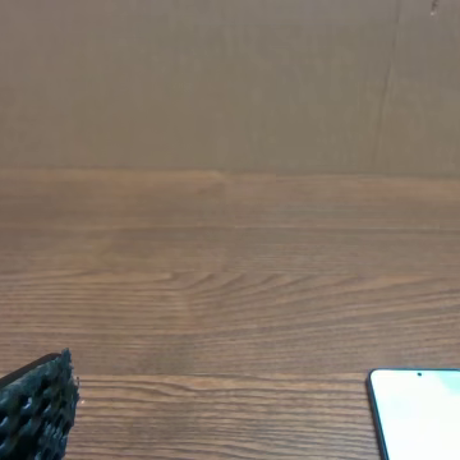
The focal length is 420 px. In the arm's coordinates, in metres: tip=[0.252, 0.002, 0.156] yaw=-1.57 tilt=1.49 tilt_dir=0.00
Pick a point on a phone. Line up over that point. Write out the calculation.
Phone: pixel (431, 414)
Going straight down, the gripper lands: below the image
Error right in the image ≈ 0.109 m
Error up in the image ≈ 0.108 m
Image right, in the arm's axes = (cos(yaw), sin(yaw)) = (cos(-1.57), sin(-1.57)) = (0.001, -1.000)
Image up, in the arm's axes = (-sin(yaw), cos(yaw)) = (1.000, 0.001)
Move = error right · image right + error up · image up = 0.109 · (0.001, -1.000) + 0.108 · (1.000, 0.001) = (0.108, -0.109) m
Goal = tip + move = (0.252, 0.002) + (0.108, -0.109) = (0.360, -0.107) m
Distance to move = √(0.108² + (-0.109)²) = 0.153 m
Lined up before moving (within 0.02 m)? 0.153 ≥ 0.02, so no
